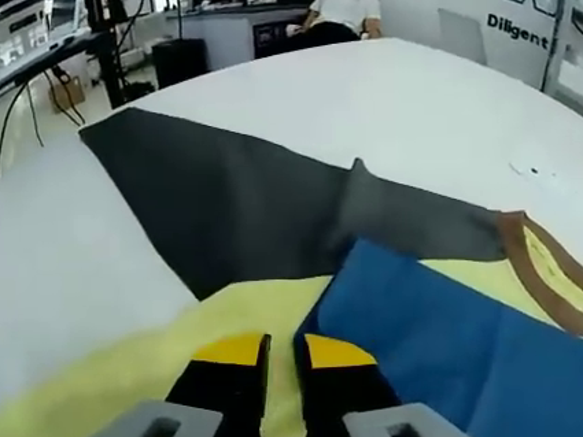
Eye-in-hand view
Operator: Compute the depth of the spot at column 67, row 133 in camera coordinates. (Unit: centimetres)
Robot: approx. 29.5 centimetres
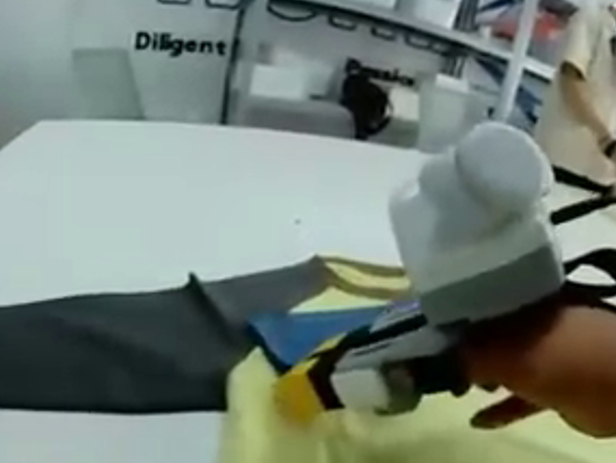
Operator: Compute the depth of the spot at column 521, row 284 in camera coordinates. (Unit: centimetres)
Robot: approx. 17.1 centimetres
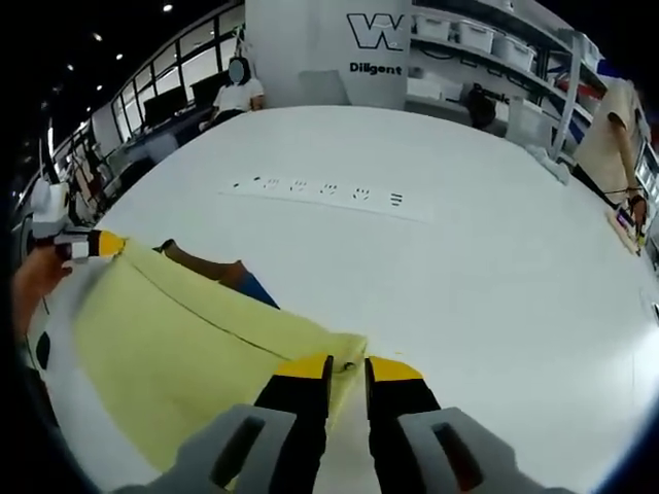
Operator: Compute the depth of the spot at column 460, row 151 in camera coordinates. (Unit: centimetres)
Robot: approx. 37.9 centimetres
